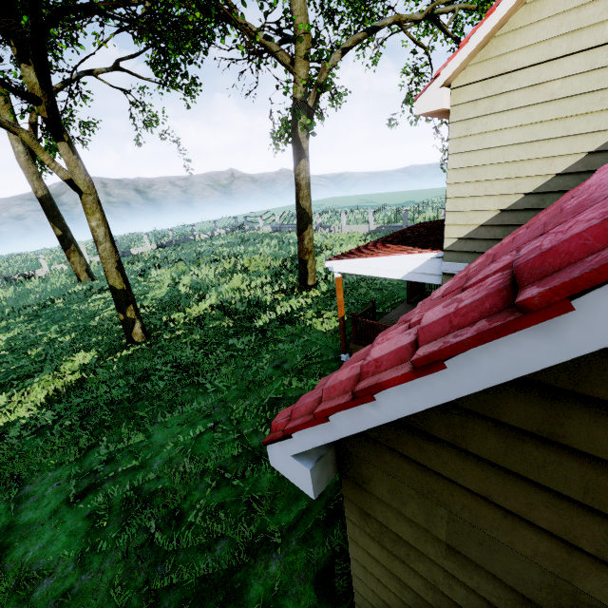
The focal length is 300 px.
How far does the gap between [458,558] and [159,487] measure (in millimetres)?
6063

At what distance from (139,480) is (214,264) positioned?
19.0 m

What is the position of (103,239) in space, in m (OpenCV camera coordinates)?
(-7.61, -2.43, 11.52)

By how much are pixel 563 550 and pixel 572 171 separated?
5.18 meters

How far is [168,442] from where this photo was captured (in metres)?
7.15

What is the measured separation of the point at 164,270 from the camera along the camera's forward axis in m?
23.6

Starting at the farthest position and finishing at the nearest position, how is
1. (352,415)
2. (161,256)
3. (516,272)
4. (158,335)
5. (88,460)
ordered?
(161,256) > (158,335) > (88,460) > (352,415) > (516,272)

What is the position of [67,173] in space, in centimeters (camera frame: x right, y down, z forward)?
(-845, -467, 1088)

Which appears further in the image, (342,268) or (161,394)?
(161,394)

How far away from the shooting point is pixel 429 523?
1.85 metres

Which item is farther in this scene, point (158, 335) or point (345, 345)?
point (158, 335)

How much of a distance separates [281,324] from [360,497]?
10143 millimetres

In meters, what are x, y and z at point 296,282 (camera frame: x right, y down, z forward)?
(-0.40, -1.20, 17.06)

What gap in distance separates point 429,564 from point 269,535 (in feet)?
12.7

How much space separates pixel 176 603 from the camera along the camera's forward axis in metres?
4.26

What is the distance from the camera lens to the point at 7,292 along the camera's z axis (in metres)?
23.6

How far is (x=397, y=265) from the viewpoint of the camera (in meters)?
7.02

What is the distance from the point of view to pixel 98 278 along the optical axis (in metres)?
24.3

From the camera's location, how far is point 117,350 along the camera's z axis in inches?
479

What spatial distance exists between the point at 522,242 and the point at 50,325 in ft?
66.9

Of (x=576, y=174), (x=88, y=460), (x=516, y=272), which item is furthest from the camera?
(x=88, y=460)

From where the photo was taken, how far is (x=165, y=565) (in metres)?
4.73

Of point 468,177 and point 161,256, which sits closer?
point 468,177
